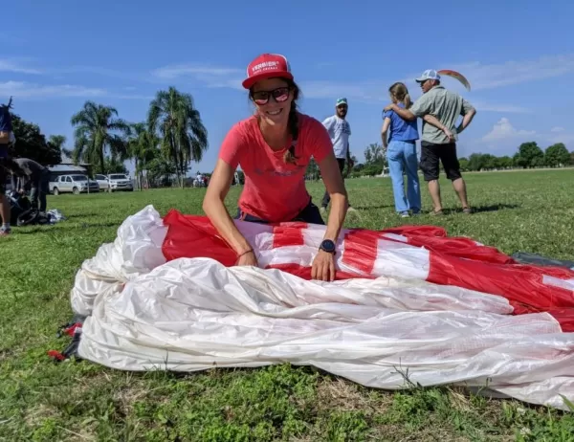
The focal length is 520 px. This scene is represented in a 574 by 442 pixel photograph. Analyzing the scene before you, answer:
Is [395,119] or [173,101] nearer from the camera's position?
[395,119]

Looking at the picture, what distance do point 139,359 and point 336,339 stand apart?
911 mm

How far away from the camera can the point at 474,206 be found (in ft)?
29.5

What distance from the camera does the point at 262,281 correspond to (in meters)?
2.65

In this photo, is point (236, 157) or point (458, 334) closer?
point (458, 334)

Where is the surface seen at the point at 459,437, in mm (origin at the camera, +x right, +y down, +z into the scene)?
(603, 757, 1812)

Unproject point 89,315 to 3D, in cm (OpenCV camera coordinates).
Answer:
(-113, 54, 296)

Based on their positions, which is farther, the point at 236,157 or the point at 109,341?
the point at 236,157

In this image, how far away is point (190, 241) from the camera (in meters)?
3.01

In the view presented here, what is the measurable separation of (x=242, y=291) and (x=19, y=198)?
771 cm

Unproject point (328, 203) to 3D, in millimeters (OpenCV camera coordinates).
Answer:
(766, -326, 9547)

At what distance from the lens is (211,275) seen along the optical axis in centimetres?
264

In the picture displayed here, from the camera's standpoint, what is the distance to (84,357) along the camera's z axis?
8.09 ft

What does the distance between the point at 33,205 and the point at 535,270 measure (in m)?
8.70

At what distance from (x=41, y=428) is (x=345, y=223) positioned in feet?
17.3

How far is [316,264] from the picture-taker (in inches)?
110

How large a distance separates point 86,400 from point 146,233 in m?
1.15

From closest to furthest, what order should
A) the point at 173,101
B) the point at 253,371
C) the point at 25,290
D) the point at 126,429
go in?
the point at 126,429 < the point at 253,371 < the point at 25,290 < the point at 173,101

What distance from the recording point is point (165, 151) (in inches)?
2003

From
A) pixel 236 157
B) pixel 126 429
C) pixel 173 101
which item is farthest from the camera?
pixel 173 101

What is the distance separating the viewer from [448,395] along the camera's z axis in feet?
6.76

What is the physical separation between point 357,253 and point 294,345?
0.81m

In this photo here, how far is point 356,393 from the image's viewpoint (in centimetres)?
214
